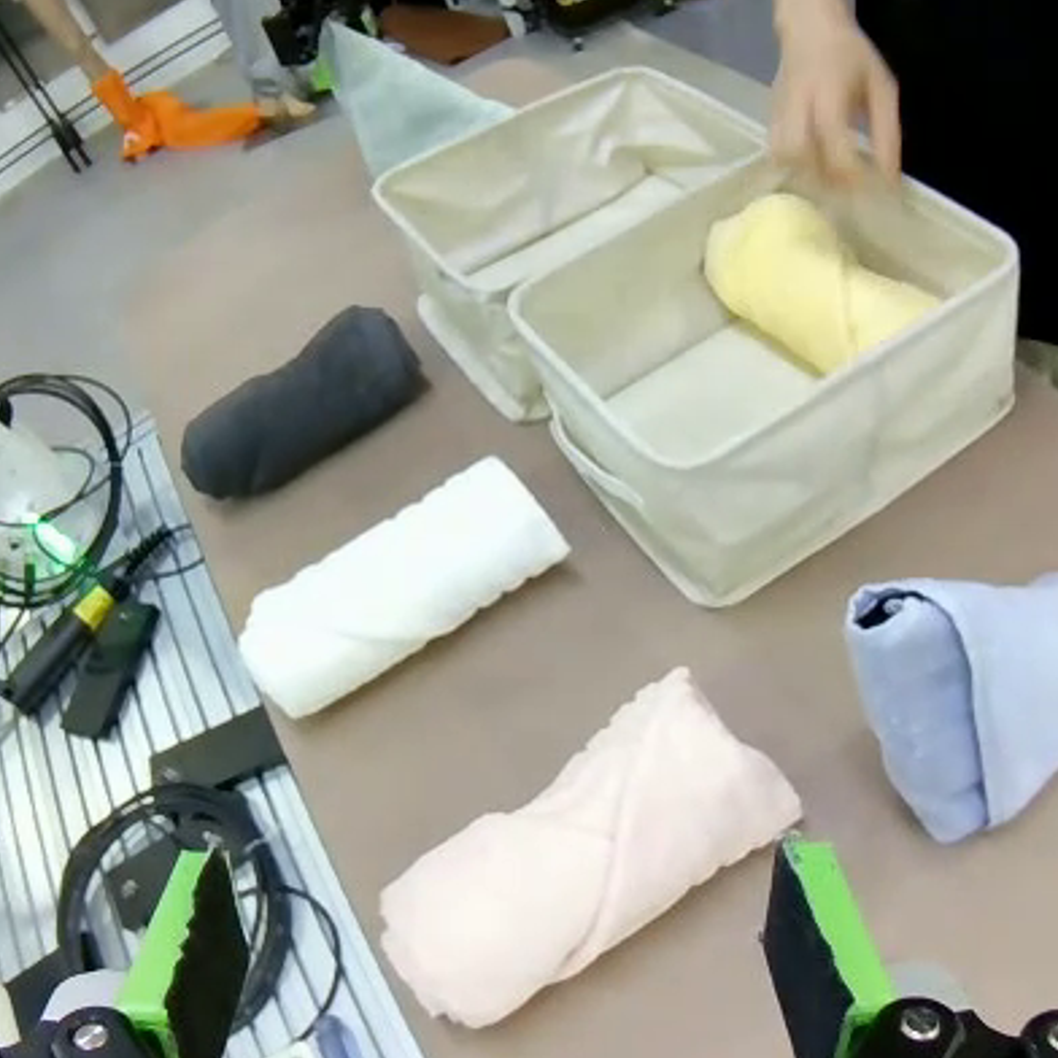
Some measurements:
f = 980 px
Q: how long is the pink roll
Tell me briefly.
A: Roughly 21 cm at its longest.
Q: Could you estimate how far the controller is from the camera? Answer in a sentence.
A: It's roughly 96 cm from the lens.
